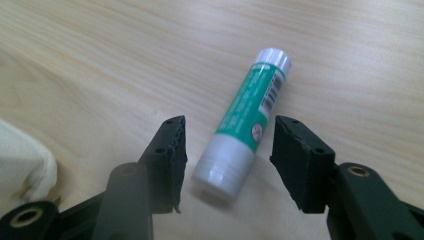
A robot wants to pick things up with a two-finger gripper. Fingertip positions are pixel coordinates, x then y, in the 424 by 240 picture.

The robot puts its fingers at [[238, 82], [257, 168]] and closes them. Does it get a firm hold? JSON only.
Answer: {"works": false, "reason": "finger_hits_object"}

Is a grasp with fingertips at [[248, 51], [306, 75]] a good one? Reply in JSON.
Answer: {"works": false, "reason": "slips"}

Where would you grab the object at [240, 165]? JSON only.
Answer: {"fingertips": [[214, 106], [282, 135]]}

